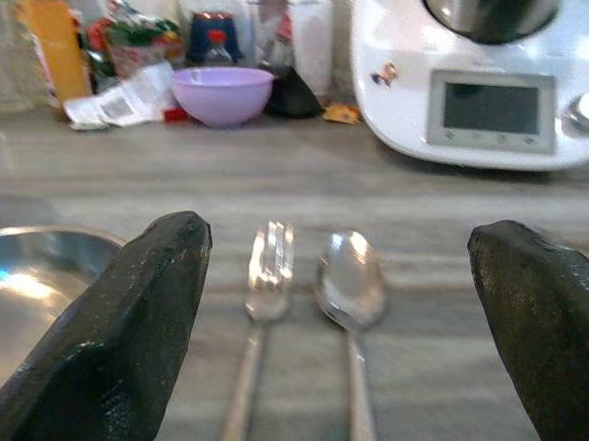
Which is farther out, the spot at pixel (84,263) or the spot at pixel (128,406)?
the spot at pixel (84,263)
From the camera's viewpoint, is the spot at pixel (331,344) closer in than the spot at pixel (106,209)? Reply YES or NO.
YES
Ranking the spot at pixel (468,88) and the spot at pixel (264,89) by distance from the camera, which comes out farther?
the spot at pixel (264,89)
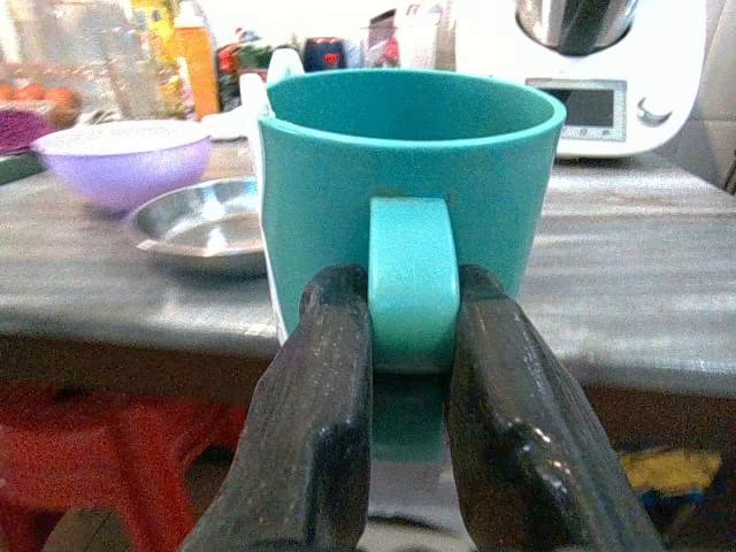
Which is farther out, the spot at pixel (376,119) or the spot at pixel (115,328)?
the spot at pixel (115,328)
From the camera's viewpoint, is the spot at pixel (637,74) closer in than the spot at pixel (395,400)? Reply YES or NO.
NO
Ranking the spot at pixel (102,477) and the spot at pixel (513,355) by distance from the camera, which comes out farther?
the spot at pixel (102,477)
